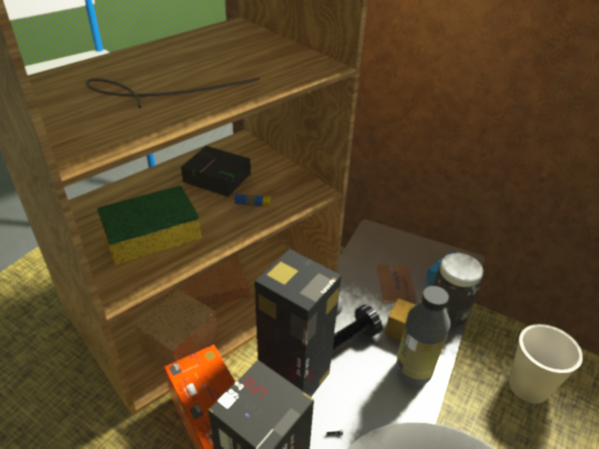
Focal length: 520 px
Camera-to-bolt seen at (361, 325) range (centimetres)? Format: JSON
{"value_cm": 77.8}
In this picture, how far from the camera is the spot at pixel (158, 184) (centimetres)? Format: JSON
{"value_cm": 75.5}
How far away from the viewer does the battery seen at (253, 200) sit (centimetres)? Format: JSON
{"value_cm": 71.4}
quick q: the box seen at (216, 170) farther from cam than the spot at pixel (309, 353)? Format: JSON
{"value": true}
